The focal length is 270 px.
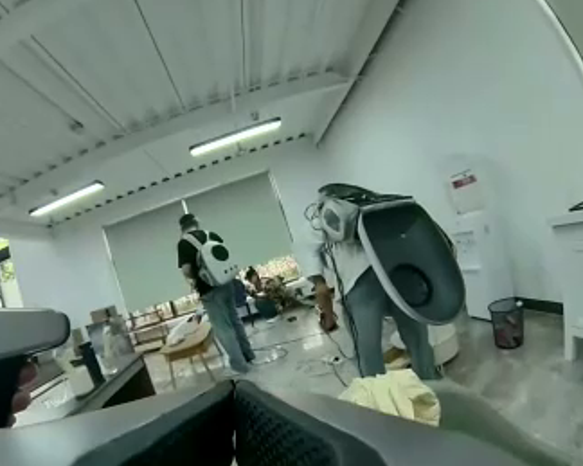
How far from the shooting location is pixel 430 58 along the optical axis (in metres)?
2.038

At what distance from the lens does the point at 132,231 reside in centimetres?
393.9

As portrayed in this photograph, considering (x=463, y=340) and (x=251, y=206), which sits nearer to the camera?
(x=463, y=340)

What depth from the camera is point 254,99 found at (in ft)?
9.543

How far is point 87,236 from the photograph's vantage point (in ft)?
12.416

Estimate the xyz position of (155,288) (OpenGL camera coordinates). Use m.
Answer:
(-2.174, -0.895, -3.943)

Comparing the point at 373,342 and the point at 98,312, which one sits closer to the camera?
the point at 373,342

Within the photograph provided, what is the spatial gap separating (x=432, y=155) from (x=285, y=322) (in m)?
2.689

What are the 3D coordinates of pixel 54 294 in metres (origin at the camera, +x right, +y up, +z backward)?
(-4.088, -1.032, -3.554)

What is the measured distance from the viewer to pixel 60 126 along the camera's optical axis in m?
1.970

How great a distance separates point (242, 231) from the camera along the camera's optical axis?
4296 mm

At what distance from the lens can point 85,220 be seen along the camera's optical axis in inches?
149.75

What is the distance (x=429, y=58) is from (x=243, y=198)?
313.8 centimetres

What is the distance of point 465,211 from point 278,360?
2.046 meters

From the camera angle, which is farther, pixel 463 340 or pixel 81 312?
pixel 81 312

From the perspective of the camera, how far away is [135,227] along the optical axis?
3.954 m

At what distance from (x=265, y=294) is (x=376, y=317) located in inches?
121.19

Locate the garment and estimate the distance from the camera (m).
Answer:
(393, 396), 0.350 m
